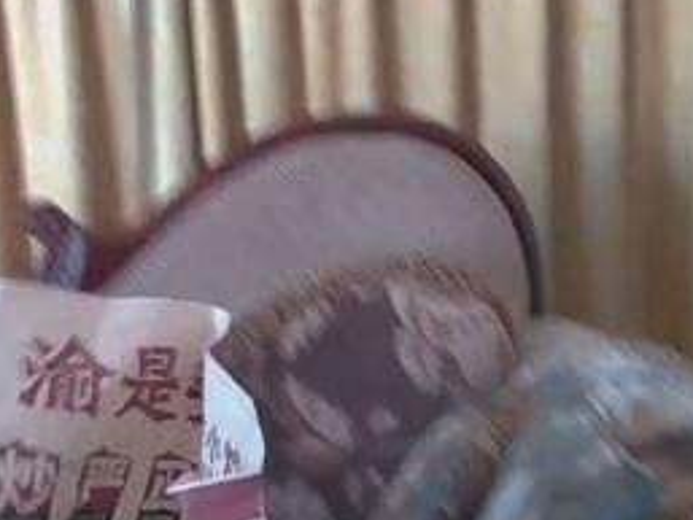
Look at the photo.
- Guess how far the surface at x=225, y=90 is from the lens. No need to be exact.
- ~2.3 meters
- dist the surface at x=225, y=90 to the surface at x=448, y=295? No need to be exact.
- ~0.9 meters
- What depth would a depth sensor at the camera report for the surface at x=335, y=157? No need to be exact.
- ~1.7 meters
- How far is the surface at x=562, y=518 to the surface at x=489, y=254? No need to be exact.
- ~0.8 meters
